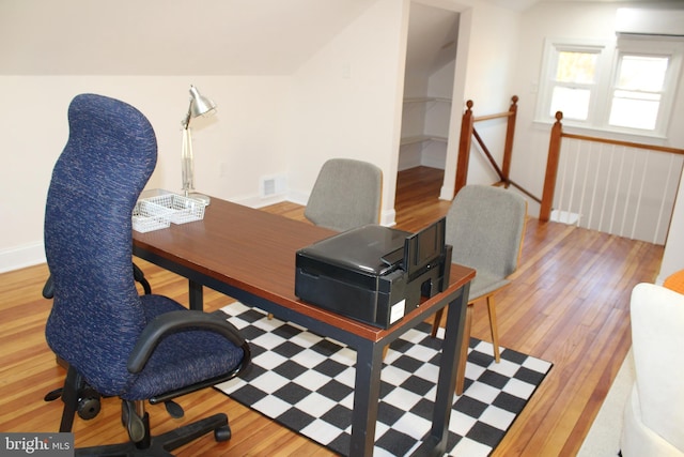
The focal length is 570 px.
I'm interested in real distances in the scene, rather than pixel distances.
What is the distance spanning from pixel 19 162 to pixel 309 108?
2518 millimetres

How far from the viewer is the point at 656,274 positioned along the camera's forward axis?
163 inches

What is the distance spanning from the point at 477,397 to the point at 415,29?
4.04 metres

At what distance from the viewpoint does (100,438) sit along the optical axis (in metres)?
2.15

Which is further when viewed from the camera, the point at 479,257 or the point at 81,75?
the point at 81,75

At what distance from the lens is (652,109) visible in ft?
21.2

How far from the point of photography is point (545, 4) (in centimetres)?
661

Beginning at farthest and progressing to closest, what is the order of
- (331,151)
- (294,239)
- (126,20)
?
(331,151) > (126,20) > (294,239)

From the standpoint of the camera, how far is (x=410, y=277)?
1.63 meters

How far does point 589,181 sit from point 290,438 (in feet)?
19.6

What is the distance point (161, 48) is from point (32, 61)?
0.85 meters

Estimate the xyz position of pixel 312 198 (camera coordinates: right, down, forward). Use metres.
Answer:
(-0.17, -0.17, 3.25)

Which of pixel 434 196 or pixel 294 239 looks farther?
pixel 434 196

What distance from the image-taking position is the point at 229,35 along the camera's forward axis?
4203 mm

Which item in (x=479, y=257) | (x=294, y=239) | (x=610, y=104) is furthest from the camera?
(x=610, y=104)

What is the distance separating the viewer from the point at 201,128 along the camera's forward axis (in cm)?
462

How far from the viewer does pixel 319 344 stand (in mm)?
2918

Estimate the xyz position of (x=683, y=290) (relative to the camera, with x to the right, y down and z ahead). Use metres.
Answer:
(1.31, 0.24, 2.17)

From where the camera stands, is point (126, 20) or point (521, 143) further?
point (521, 143)

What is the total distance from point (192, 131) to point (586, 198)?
4.99 m

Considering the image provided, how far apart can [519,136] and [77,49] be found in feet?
17.7

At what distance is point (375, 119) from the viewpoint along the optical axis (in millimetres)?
4824

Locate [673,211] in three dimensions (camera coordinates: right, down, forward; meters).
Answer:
(2.29, -0.12, 3.91)
